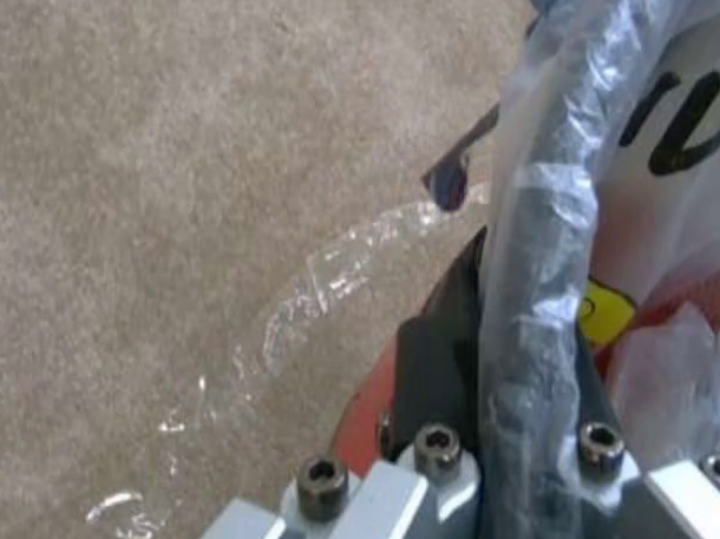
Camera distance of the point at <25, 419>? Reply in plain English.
40.0 cm.
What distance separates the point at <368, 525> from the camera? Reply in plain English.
7.9 cm.
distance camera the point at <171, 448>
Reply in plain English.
I'd say 41.5 cm.
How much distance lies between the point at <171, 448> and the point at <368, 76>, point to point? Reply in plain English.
About 33.4 cm apart.
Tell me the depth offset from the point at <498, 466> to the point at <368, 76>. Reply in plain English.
Roughly 50.7 cm.
